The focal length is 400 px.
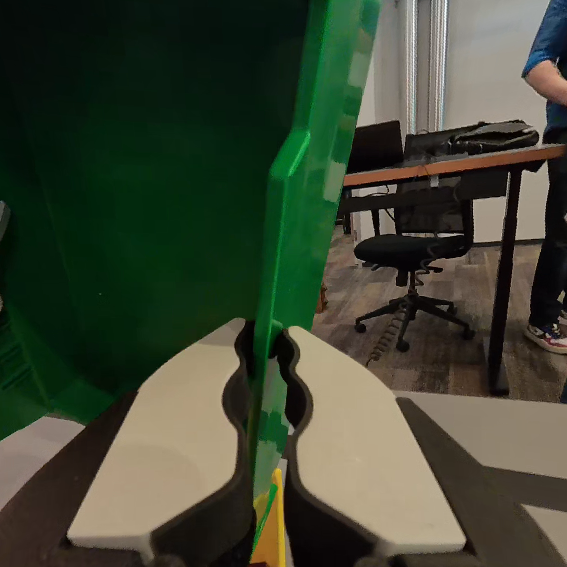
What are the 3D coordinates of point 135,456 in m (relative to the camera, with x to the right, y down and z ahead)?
(-0.029, 0.034, 0.071)

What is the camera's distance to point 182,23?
17.6 centimetres

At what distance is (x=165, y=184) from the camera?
0.695 ft

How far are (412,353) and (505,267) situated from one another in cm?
63.9

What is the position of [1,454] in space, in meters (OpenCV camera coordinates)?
(-0.418, 0.256, 0.530)

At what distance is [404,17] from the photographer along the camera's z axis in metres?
3.954

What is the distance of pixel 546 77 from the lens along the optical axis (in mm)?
1674

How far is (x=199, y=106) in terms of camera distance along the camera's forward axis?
188 mm

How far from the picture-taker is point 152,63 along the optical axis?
189 millimetres

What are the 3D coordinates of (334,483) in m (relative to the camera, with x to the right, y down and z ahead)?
(0.009, 0.037, 0.067)

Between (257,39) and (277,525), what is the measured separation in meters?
0.308

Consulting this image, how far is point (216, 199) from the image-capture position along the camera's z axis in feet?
0.668

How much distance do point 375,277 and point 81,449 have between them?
3793 mm

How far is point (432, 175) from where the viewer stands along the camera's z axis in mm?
1462

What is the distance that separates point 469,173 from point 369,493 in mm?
1587

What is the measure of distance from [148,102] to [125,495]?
0.181 metres

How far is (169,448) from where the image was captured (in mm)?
73
